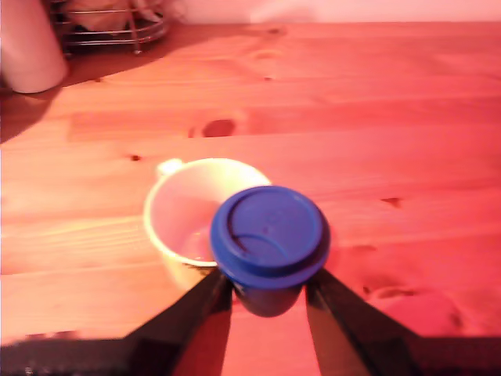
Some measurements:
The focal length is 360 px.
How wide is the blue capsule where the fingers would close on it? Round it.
3 centimeters
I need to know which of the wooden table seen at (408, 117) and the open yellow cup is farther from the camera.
The wooden table
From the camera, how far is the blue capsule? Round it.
9 centimeters
